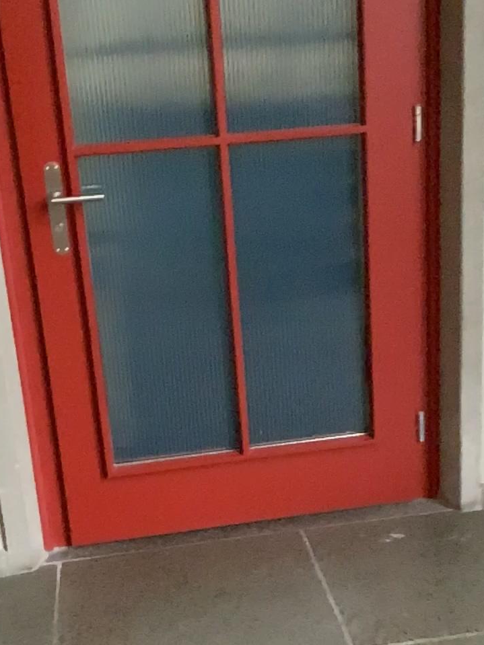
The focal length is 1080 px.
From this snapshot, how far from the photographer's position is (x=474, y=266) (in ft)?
9.66

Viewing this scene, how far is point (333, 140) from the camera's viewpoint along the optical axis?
286 cm

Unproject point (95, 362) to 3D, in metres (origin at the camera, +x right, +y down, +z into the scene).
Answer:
(-0.39, 0.11, 2.89)

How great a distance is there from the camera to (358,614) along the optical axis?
2596mm

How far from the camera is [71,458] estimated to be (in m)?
2.96

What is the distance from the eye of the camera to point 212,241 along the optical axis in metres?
2.87

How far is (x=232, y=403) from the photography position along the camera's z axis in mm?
2999

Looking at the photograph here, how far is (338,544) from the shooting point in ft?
9.68

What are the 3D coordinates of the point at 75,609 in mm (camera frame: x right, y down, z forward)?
(-421, 729, 2707)

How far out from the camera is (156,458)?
301cm

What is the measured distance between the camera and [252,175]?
285 cm

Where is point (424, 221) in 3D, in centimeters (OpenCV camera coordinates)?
(50, -28, 293)
